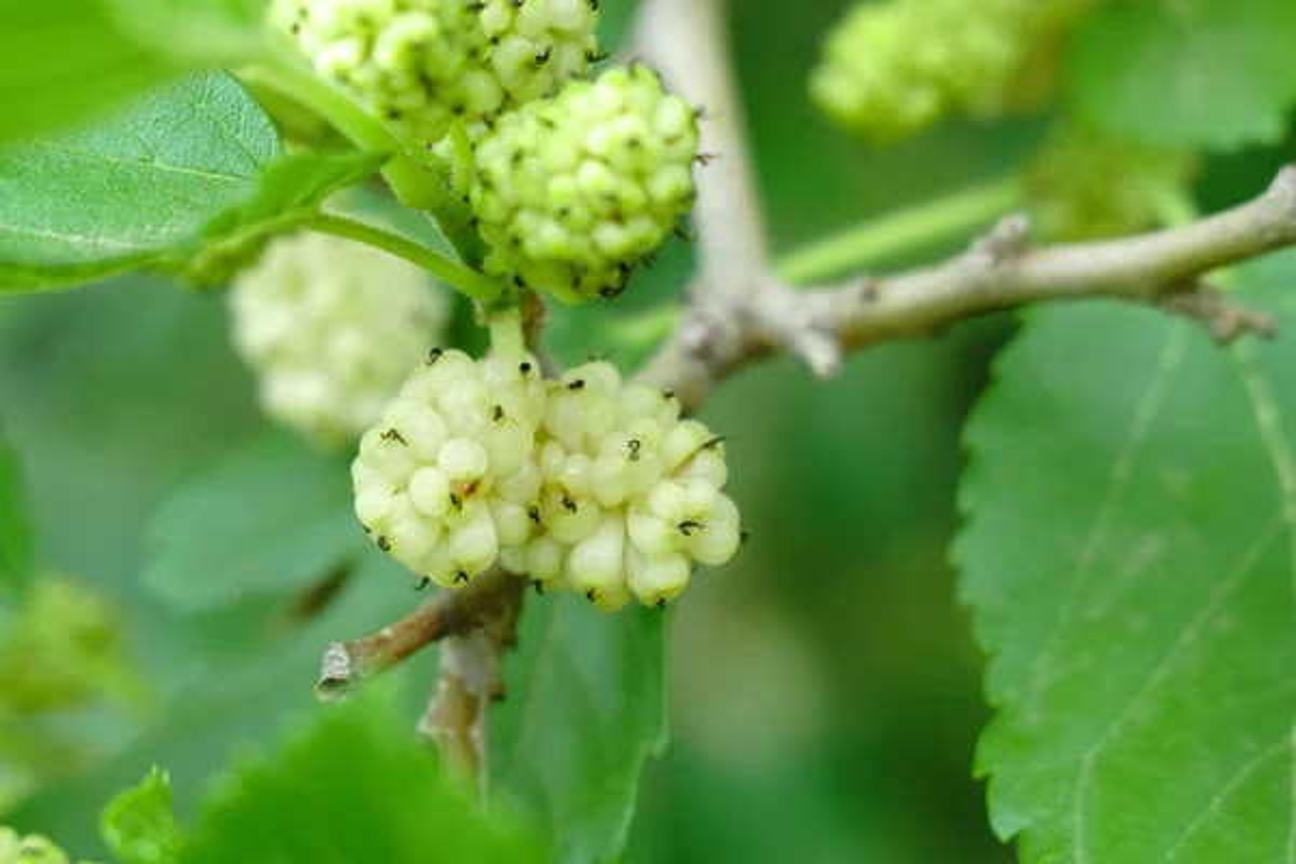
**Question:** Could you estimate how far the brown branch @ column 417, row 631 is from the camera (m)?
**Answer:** 0.140 metres

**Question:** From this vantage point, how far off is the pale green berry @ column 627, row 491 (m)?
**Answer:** 0.139 metres

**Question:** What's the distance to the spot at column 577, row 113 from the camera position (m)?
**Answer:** 0.131 metres

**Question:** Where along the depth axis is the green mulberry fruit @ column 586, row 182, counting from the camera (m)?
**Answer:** 0.130 metres

